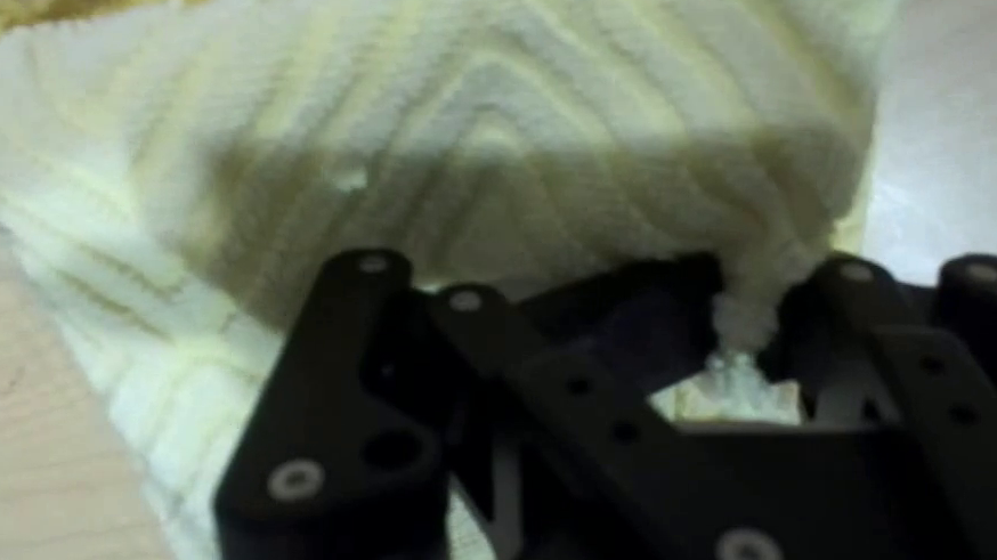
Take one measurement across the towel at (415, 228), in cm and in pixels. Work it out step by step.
Physical size ≈ 13.8 cm
Edge pixels: (34, 292), (868, 153)
Size in the image = sqrt((868 - 34)^2 + (292 - 153)^2) = 846 px
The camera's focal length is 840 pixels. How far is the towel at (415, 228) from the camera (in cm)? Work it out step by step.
Depth = focal length * physical size / size in the image = 840 * 13.8 / 846 = 13.7 cm
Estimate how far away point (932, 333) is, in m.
0.10
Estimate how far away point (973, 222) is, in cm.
18.4
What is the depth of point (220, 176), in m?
0.13
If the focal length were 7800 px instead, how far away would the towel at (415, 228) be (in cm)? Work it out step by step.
Depth = focal length * physical size / size in the image = 7800 * 13.8 / 846 = 127.2 cm
